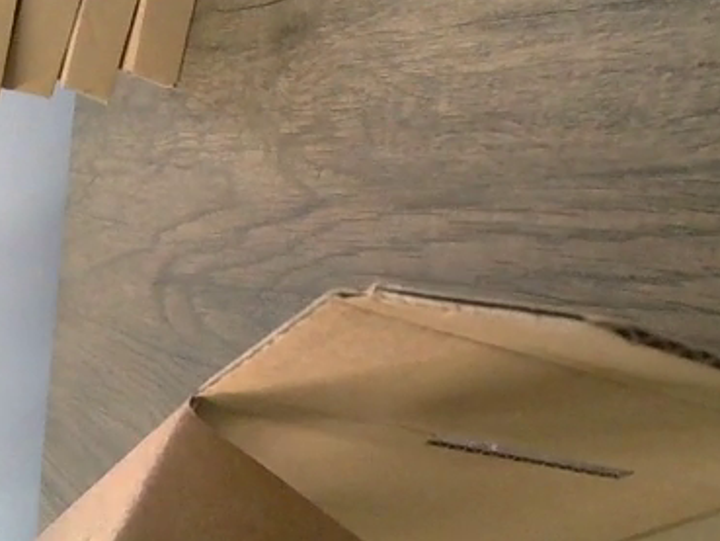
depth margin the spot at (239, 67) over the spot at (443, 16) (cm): 12
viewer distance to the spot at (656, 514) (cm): 18
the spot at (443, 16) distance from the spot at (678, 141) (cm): 12
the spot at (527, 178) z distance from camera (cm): 26
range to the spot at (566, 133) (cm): 25
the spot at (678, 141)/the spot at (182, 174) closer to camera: spot at (678, 141)
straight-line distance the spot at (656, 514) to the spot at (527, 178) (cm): 12
